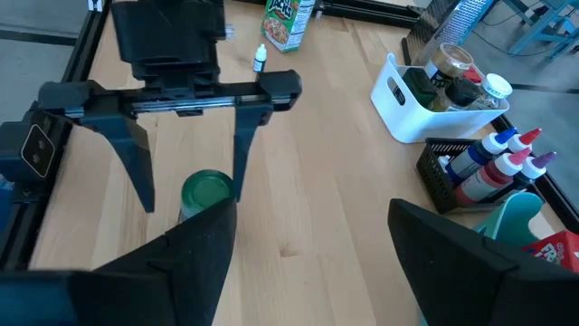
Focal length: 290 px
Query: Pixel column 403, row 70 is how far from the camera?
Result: 47.1 cm.
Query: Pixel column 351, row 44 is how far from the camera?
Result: 63.1 cm.
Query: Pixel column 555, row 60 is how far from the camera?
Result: 307.8 cm.
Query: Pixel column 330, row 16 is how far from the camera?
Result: 67.9 cm.
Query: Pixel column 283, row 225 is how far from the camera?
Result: 35.3 cm.
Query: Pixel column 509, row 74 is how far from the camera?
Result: 264.4 cm.
